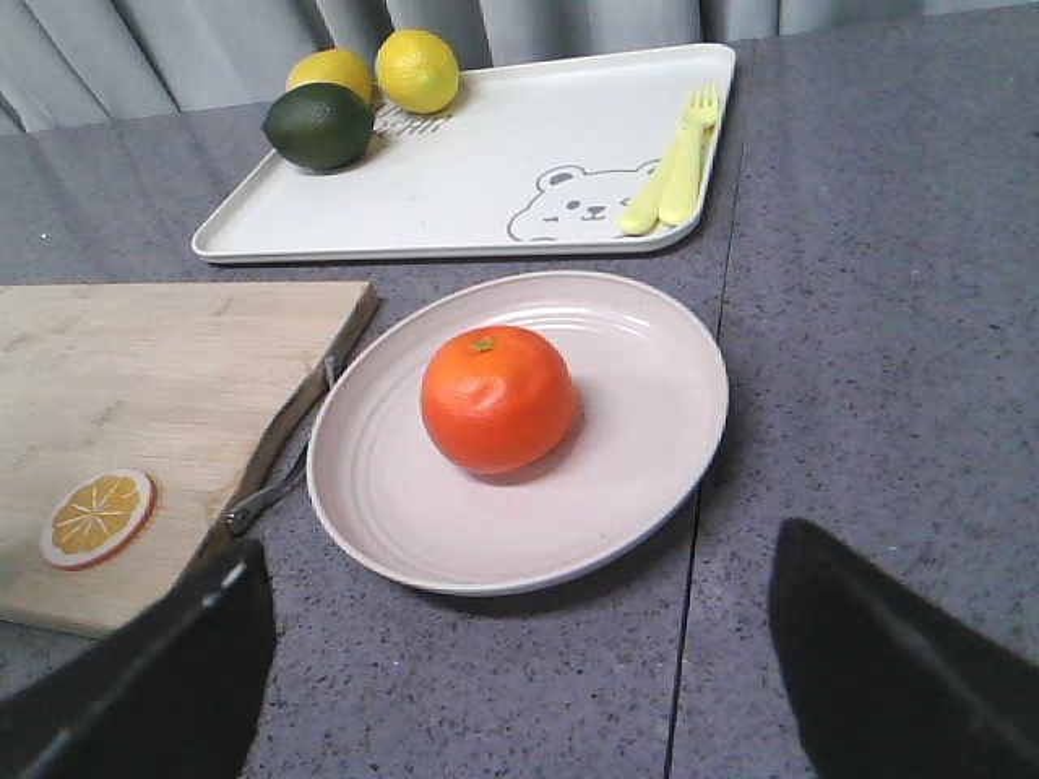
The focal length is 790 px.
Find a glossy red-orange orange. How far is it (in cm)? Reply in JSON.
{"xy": [499, 393], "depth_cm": 33.2}
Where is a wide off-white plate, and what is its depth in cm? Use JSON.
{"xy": [439, 528], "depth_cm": 35.5}
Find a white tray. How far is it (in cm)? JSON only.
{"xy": [539, 142], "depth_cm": 60.2}
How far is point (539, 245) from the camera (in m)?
0.485
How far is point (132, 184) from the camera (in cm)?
77.7
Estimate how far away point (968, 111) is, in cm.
48.5
